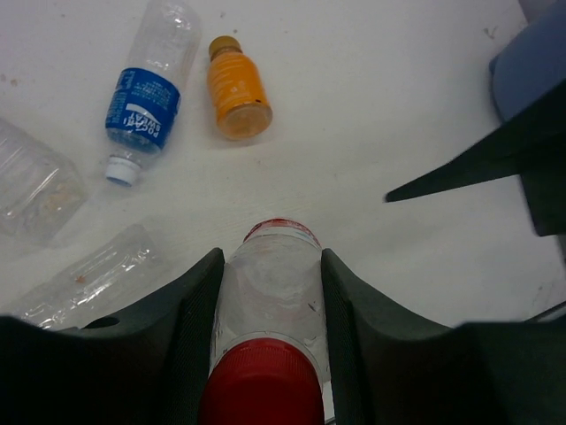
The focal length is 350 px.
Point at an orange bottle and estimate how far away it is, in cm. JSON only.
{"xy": [244, 114], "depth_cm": 36.7}
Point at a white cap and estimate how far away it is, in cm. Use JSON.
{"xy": [122, 172], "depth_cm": 33.8}
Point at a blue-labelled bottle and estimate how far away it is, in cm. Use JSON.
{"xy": [144, 105], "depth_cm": 33.8}
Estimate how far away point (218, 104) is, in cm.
36.4
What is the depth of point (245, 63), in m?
0.38
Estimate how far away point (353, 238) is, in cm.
43.8
